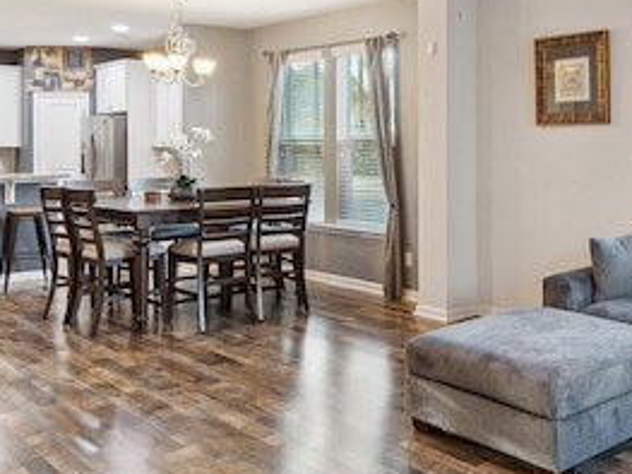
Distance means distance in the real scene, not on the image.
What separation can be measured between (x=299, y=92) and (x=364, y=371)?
13.7 feet

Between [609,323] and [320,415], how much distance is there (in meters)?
1.45

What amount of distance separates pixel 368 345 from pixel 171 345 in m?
1.28

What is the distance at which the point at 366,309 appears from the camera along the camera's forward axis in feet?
21.2

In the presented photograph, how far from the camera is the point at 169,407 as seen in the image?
4.17 m

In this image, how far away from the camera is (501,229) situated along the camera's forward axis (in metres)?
5.83

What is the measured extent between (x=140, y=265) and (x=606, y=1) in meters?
3.71

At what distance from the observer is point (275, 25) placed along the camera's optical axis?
8.40 metres

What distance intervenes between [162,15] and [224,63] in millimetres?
1013

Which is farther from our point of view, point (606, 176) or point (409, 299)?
point (409, 299)

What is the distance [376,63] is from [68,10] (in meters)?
2.91

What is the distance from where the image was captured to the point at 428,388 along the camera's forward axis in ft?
11.4

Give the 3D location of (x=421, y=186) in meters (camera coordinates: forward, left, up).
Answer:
(6.12, -0.84, 0.40)

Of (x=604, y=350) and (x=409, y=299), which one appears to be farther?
(x=409, y=299)

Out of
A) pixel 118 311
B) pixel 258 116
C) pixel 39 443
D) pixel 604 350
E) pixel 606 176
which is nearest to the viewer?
pixel 604 350

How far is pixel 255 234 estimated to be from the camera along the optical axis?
609 centimetres

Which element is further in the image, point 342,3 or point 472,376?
point 342,3

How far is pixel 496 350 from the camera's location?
3219mm

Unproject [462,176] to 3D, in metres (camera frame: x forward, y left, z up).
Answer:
(5.88, -1.12, 0.46)

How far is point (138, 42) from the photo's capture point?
9903 mm

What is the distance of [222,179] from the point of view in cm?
880

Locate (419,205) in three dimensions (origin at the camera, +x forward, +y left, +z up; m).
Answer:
(6.32, -0.85, 0.25)

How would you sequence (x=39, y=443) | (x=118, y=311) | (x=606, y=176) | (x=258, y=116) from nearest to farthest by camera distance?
1. (x=39, y=443)
2. (x=606, y=176)
3. (x=118, y=311)
4. (x=258, y=116)
